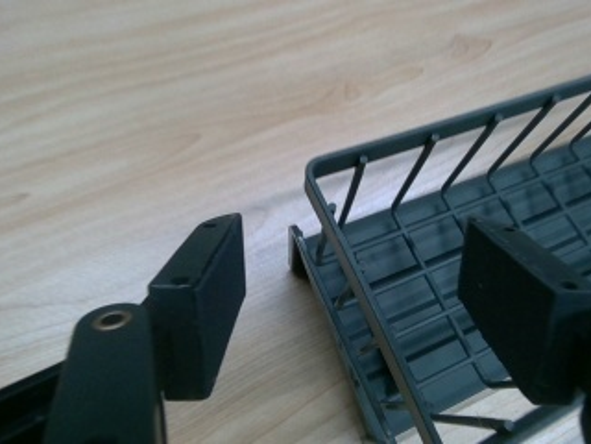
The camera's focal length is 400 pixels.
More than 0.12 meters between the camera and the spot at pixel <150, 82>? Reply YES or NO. YES
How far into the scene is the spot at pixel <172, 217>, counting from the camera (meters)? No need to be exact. 0.23
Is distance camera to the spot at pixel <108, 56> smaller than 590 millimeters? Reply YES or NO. YES
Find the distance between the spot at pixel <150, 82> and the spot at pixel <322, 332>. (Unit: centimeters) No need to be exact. 19
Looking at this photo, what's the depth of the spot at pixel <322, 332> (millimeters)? 204
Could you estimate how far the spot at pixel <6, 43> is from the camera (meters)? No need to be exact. 0.27
